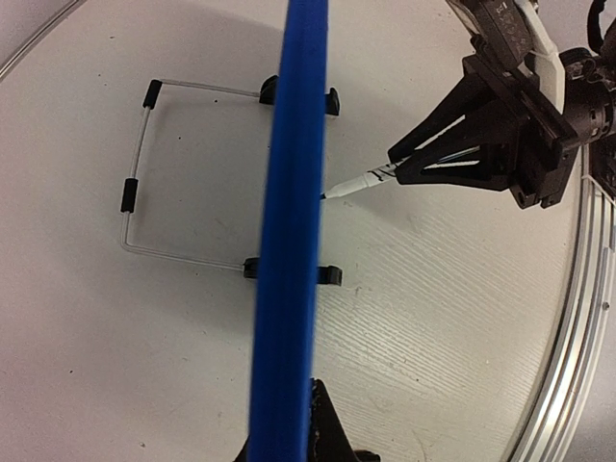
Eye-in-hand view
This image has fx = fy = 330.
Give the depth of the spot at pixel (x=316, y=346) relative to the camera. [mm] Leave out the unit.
240
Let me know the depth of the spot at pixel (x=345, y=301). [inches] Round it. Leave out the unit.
10
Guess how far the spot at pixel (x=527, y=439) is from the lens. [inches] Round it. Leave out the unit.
9
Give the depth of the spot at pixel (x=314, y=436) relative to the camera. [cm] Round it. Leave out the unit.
6
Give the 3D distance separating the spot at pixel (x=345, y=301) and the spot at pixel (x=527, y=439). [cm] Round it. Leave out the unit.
27
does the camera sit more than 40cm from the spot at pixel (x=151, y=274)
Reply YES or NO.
NO.
